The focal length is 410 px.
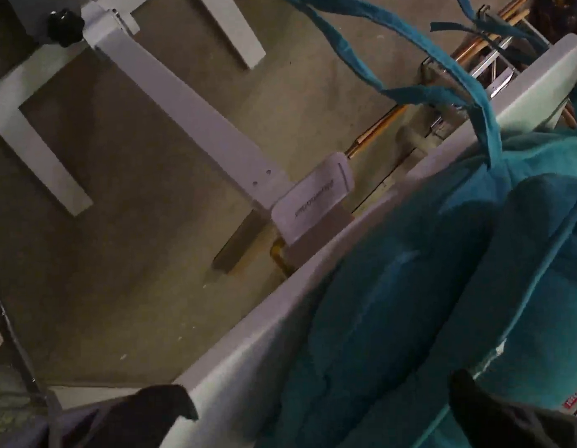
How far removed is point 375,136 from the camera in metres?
1.675

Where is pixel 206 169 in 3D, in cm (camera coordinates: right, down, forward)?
(-24.2, -16.7, 122.6)

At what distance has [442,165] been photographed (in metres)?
0.313

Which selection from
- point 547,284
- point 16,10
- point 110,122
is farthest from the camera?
point 110,122

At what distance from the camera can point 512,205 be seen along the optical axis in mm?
213

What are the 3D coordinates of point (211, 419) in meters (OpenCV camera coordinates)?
(-0.067, 0.160, 0.320)

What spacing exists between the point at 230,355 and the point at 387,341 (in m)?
0.112

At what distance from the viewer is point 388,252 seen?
0.250 m

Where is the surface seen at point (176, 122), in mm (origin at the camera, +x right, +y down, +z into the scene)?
(-145, -135, 544)

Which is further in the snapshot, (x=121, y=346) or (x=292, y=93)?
(x=121, y=346)

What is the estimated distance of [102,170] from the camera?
999 mm

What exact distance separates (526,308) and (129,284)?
128.5 cm

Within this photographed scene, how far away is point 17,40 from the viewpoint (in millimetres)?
704

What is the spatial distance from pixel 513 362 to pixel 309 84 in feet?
3.972

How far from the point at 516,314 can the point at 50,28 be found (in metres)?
0.740

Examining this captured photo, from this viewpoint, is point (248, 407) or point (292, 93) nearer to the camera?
point (248, 407)

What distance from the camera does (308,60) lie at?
122.1cm

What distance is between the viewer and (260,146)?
131.1 cm

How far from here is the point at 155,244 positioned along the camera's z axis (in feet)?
4.170

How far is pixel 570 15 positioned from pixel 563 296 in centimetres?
228.2

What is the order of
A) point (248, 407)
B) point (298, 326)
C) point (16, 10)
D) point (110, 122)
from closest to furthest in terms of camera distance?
1. point (298, 326)
2. point (248, 407)
3. point (16, 10)
4. point (110, 122)

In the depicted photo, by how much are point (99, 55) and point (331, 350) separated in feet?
2.172

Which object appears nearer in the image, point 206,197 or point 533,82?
point 533,82
